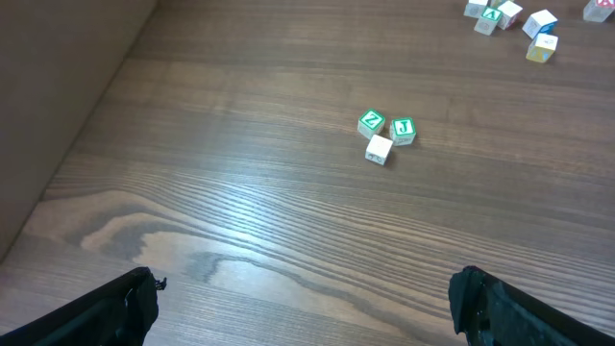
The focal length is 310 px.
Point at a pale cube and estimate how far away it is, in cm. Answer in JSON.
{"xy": [379, 148], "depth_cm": 45.4}
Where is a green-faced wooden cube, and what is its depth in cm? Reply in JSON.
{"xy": [402, 130], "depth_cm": 46.3}
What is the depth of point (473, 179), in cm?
45.1
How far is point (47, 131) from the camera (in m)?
0.513
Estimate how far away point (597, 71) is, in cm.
50.2
